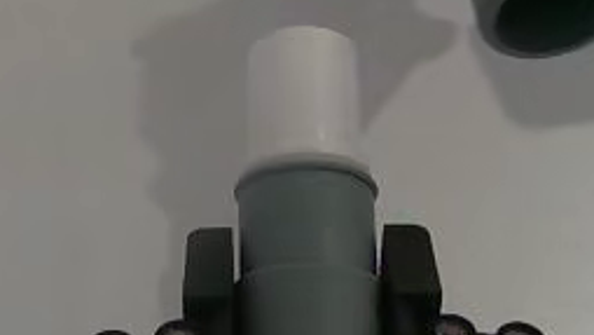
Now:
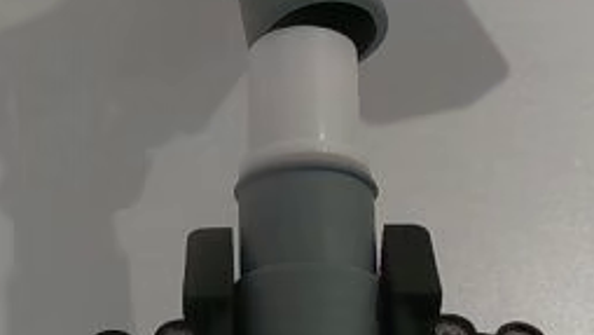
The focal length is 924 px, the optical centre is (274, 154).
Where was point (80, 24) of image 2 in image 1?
[241, 13]
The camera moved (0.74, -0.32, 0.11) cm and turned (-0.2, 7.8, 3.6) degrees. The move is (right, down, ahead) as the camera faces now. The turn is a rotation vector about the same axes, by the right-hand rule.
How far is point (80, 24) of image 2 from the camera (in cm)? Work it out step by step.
In image 1: (241, 13)
Lens distortion: small
With the camera's turn undone = (241, 13) rotated by (0.2, -7.8, -3.6) degrees = (105, 14)
Parallax in x = 105 − 80 = 25 px
Pixels from centre = 105 − 274 = -169 px
Depth = (focal length × move right − pixels from centre × move ahead) ÷ parallax = (924 × 0.74 − (-169) × 0.11) ÷ 25 = (683.76 − (-18.59)) ÷ 25 = 702.35 ÷ 25 = 28.1 cm
